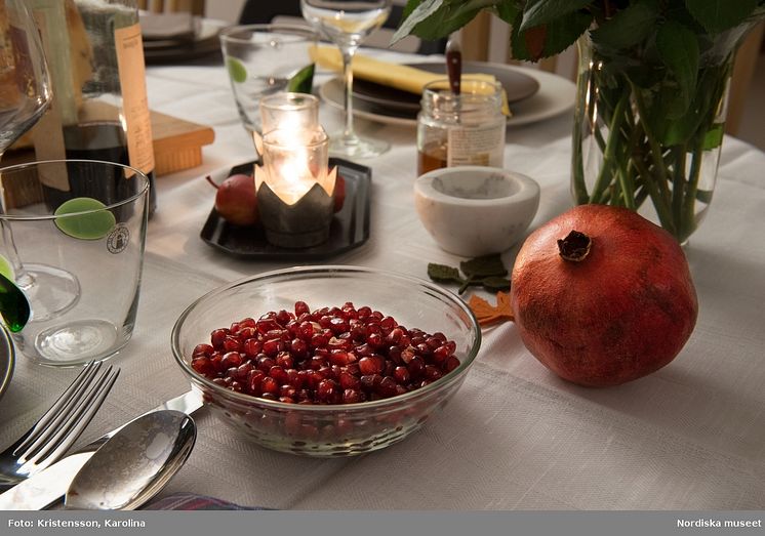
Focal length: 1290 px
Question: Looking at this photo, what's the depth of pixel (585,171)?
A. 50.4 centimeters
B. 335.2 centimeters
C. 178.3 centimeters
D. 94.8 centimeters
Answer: D.

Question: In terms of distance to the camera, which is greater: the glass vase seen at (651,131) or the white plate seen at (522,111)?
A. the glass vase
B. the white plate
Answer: B.

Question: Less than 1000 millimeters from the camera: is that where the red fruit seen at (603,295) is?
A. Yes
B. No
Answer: A.

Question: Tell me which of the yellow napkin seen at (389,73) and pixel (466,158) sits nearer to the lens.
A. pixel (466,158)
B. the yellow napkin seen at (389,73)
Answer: A.

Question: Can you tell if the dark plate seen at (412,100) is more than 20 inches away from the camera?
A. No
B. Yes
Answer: B.

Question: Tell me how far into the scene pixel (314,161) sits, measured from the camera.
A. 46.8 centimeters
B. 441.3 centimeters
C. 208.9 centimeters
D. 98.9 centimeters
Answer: D.

